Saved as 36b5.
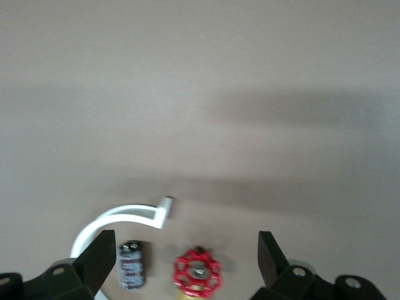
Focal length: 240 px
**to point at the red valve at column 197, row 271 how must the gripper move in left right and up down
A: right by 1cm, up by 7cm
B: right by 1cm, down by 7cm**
B: right by 1cm, down by 7cm

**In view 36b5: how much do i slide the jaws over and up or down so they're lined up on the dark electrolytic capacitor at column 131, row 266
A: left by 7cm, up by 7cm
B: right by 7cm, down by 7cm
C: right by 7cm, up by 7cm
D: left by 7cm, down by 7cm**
D: left by 7cm, down by 7cm

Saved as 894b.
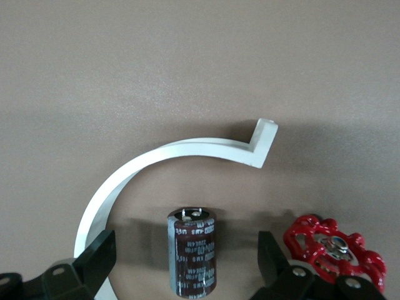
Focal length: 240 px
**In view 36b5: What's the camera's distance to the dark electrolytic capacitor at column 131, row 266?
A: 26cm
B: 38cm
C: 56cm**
A: 26cm

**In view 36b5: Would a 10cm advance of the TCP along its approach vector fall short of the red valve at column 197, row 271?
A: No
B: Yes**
A: No

